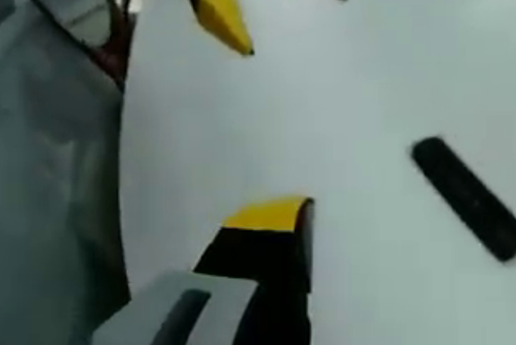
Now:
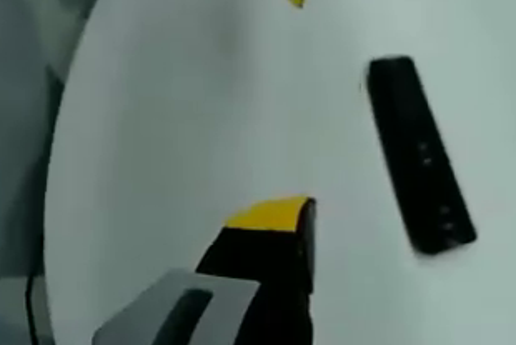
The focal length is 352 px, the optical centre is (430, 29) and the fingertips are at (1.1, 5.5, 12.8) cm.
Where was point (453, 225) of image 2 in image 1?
[506, 234]
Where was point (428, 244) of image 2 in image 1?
[499, 250]
